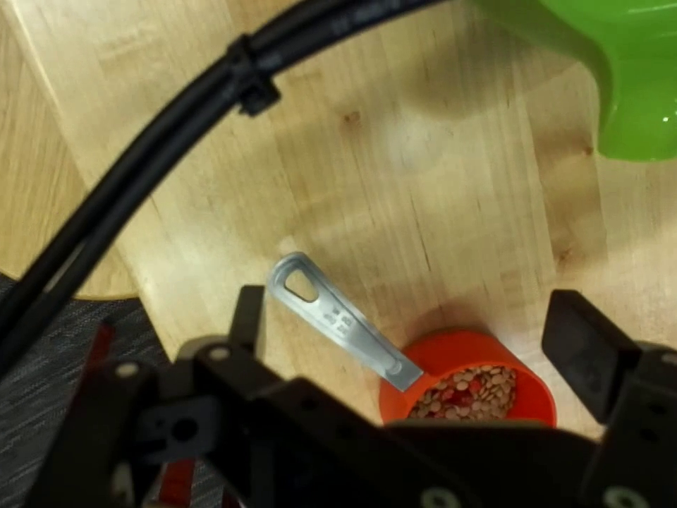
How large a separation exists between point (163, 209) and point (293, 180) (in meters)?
0.056

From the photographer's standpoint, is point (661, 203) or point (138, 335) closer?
point (661, 203)

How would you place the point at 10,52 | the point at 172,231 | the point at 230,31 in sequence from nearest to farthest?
the point at 230,31 → the point at 172,231 → the point at 10,52

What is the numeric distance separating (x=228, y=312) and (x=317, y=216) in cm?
6.0

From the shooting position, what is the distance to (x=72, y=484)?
7.7 cm

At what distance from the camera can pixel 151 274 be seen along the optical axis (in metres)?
0.224

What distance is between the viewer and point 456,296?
249 mm

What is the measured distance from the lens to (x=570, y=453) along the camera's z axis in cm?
9.1

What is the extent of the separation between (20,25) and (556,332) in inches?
8.43

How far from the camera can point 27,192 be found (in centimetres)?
50.2

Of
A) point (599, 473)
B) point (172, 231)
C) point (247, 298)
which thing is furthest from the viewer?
point (172, 231)

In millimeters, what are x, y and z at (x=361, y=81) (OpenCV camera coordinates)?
(9, -70, 211)

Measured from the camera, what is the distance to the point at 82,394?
9.7 cm

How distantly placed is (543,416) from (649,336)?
80mm

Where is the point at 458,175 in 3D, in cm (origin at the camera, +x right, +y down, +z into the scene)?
(5.3, -3.5, 23.0)

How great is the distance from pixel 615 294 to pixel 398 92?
0.150 m

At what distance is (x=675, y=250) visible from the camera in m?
0.260

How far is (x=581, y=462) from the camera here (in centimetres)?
8.9

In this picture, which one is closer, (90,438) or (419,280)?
(90,438)

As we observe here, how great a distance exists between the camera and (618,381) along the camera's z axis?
0.423ft

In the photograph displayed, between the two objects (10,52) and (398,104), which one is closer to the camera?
(398,104)

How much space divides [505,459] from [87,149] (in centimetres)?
19.0

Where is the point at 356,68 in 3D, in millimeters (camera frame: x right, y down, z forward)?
(7, -75, 209)
